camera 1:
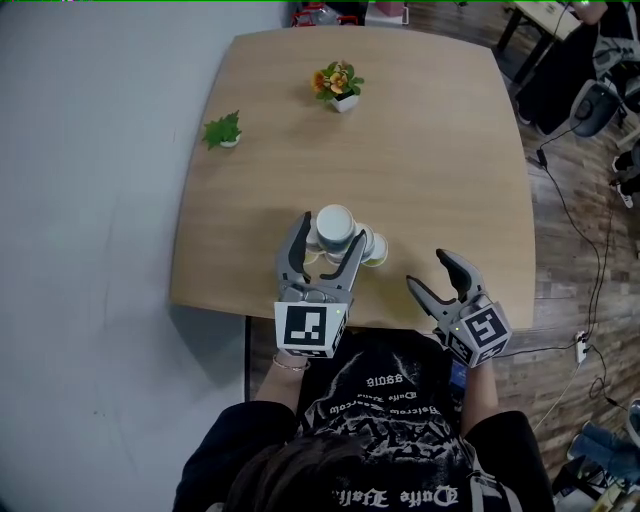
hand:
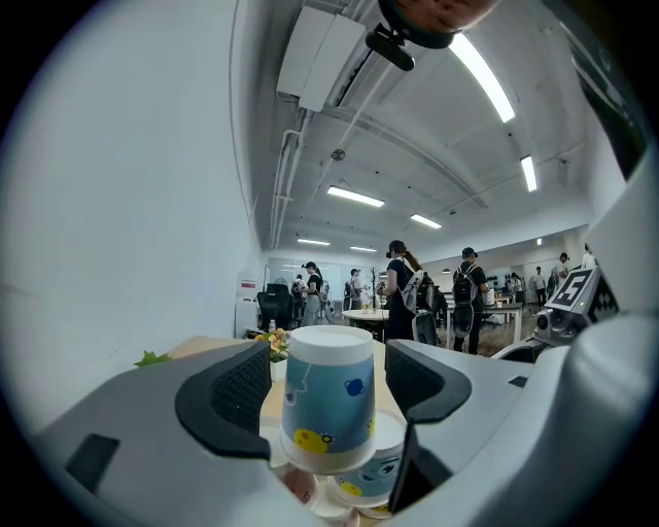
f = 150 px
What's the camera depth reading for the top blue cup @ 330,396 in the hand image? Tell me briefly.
Its depth is about 0.2 feet.
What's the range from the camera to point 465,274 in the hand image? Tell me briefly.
Roughly 5.6 feet.
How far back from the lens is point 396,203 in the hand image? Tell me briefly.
It's roughly 13.6 feet from the lens.
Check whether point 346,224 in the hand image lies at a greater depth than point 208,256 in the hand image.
yes
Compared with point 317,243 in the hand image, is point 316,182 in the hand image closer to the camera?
yes
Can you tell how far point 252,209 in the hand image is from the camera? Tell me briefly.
Its depth is about 8.5 feet.
